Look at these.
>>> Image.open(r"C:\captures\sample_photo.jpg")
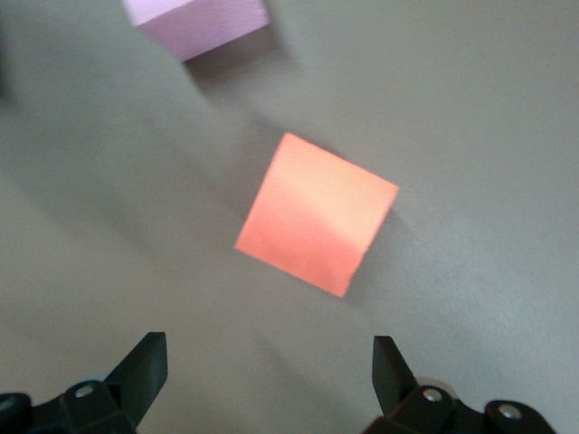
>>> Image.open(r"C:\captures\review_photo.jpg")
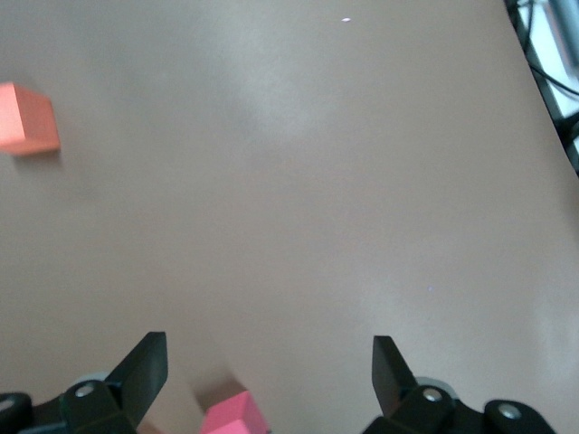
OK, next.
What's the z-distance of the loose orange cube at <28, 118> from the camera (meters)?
about 0.407 m

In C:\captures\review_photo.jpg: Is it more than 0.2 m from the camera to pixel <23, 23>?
yes

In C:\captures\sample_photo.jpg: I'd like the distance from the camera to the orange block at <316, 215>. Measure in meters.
about 0.169 m

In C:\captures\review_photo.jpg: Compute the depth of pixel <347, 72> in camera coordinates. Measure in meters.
about 0.440 m

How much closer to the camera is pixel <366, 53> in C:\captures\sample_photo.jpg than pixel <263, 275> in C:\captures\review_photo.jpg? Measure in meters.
0.246 m

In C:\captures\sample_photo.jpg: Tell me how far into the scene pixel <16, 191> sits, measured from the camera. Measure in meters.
about 0.238 m

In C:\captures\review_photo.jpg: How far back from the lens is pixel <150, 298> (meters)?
about 0.463 m

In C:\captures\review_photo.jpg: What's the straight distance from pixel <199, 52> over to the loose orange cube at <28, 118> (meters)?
about 0.216 m

